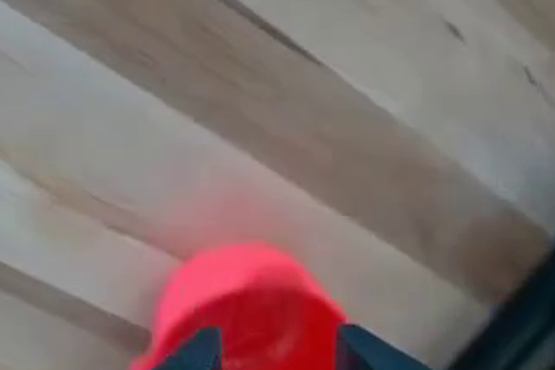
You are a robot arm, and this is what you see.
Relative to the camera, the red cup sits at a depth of 22.4 centimetres.
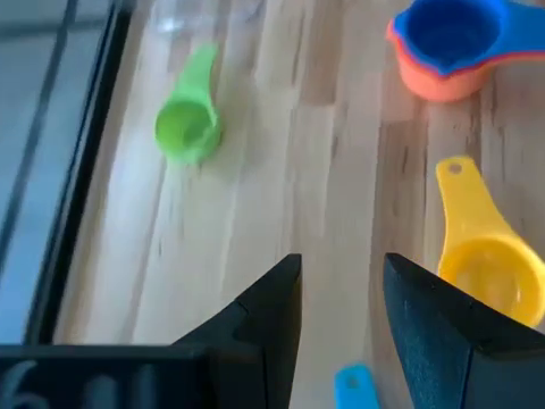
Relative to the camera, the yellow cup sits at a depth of 28.5 centimetres.
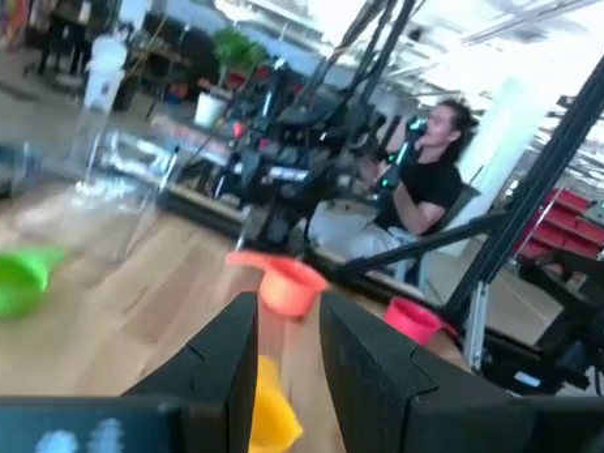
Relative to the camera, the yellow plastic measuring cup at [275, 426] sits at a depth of 32.7 centimetres.
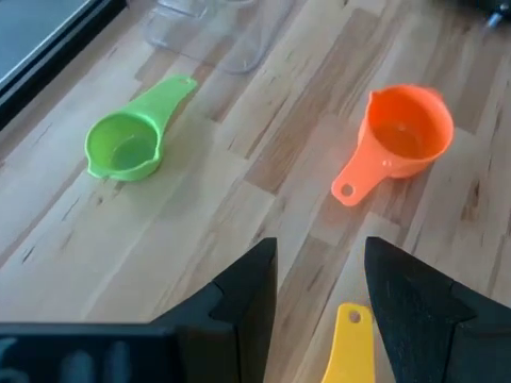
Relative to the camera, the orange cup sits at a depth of 38.1 centimetres.
